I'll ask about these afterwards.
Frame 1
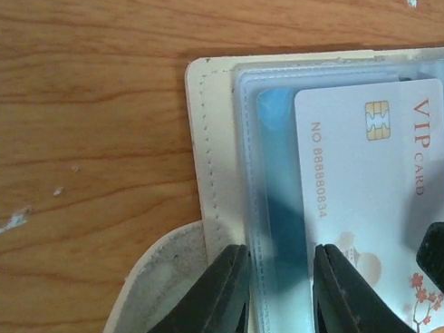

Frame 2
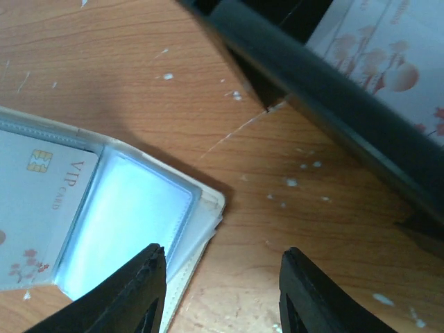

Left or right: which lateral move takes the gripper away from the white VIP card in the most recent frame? Right
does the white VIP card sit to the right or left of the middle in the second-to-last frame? Right
